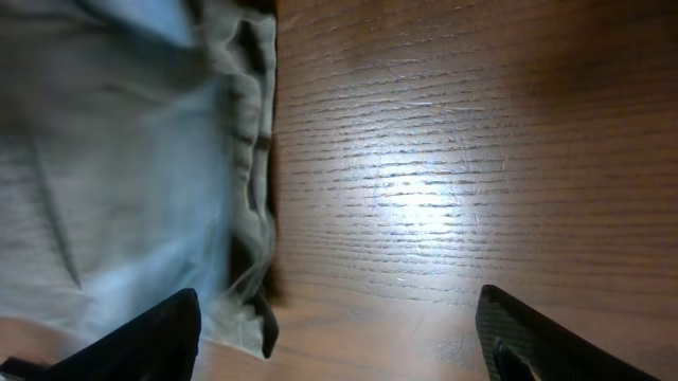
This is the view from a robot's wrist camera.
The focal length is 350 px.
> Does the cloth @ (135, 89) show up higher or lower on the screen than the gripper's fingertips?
Higher.
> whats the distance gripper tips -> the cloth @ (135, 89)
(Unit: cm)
15.0 cm.
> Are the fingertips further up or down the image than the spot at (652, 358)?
Up.
